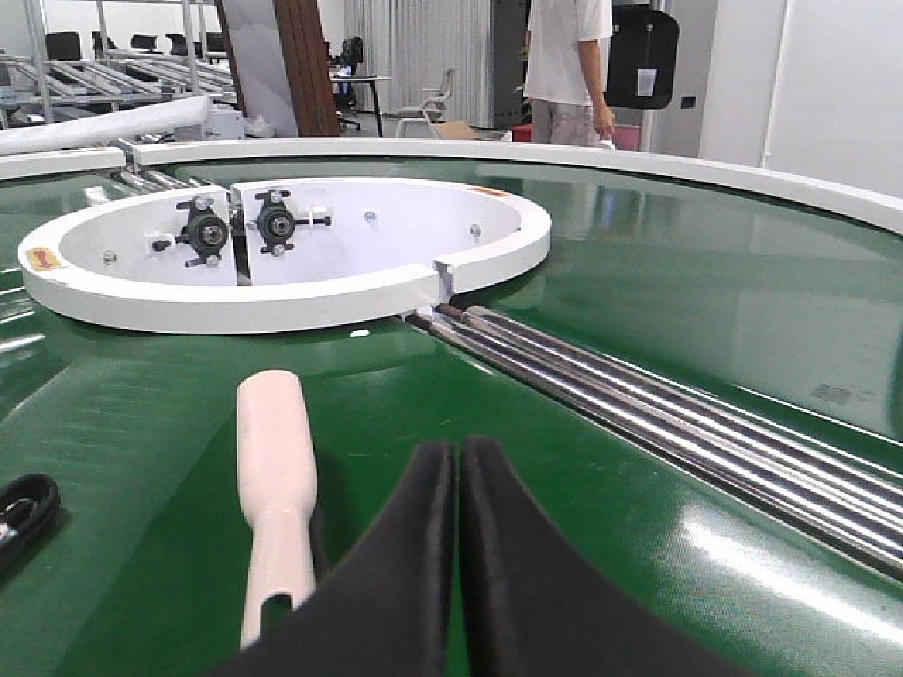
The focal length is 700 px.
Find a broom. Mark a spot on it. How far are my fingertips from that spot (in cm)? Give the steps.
Where the fingertips would meet: pixel (454, 488), depth ≈ 12.0 cm
Broom: pixel (275, 478), depth ≈ 33.1 cm
Ahead = object depth − fingertip depth = 33.1 − 12.0 = 21.1 cm
Right of the fingertips ≈ -8.4 cm
Down from the fingertips ≈ 4.8 cm
Total distance = √(ahead² + right² + down²) = √(21.1² + (-8.4)² + 4.8²) = 23.2 cm
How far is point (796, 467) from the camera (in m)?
0.45
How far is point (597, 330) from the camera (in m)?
0.67
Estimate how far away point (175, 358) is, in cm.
59.0
